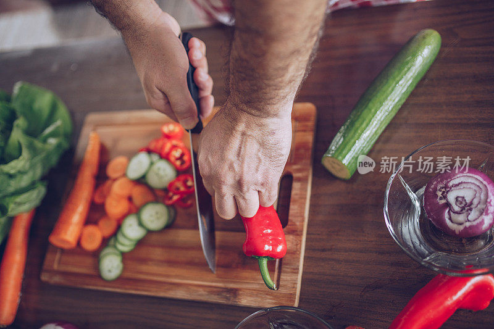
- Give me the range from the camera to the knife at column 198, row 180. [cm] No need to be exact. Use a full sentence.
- The camera sees the knife at column 198, row 180 at a depth of 46 centimetres.
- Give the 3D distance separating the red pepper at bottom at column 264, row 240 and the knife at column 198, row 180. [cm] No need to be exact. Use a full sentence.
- The distance separating the red pepper at bottom at column 264, row 240 and the knife at column 198, row 180 is roughly 10 centimetres.
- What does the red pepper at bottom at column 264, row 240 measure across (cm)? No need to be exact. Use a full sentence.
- The red pepper at bottom at column 264, row 240 is roughly 4 centimetres across.
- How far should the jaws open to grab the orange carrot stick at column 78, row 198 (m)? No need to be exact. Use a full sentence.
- Side to side, the width of the orange carrot stick at column 78, row 198 is about 0.03 metres.
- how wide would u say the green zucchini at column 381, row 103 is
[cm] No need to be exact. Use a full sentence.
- To grasp the green zucchini at column 381, row 103, the gripper must open about 4 centimetres.
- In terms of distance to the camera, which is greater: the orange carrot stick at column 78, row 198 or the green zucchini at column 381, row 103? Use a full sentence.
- Between the green zucchini at column 381, row 103 and the orange carrot stick at column 78, row 198, the one that lies farther from the camera is the orange carrot stick.
